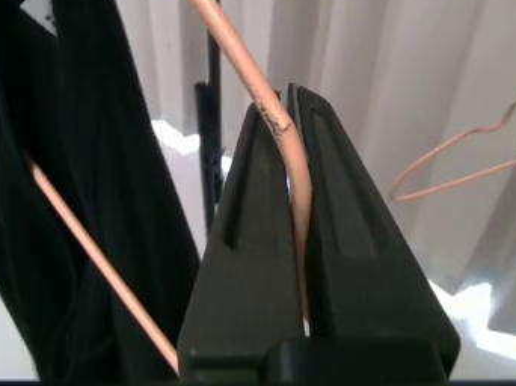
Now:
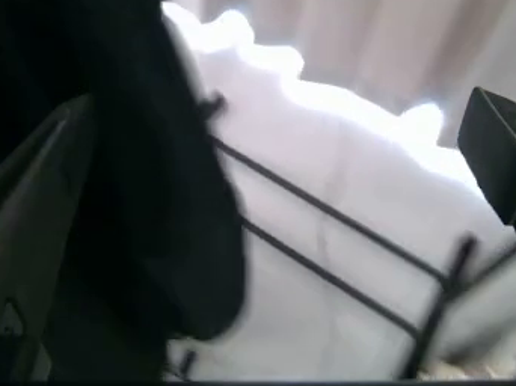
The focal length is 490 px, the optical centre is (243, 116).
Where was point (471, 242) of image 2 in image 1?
out of view
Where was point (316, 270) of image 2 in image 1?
out of view
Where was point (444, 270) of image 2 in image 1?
out of view
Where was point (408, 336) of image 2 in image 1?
out of view
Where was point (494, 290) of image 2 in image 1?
out of view
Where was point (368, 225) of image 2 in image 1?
out of view
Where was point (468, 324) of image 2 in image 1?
out of view
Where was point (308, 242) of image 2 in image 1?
out of view
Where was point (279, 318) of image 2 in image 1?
out of view
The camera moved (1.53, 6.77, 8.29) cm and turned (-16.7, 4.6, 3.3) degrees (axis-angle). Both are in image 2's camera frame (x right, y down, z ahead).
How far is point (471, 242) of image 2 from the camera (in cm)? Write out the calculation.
In image 1: out of view, so can't triangulate
Estimated depth: about 110.7 cm
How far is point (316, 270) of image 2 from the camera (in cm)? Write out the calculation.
In image 1: out of view, so can't triangulate
Estimated depth: about 109.3 cm
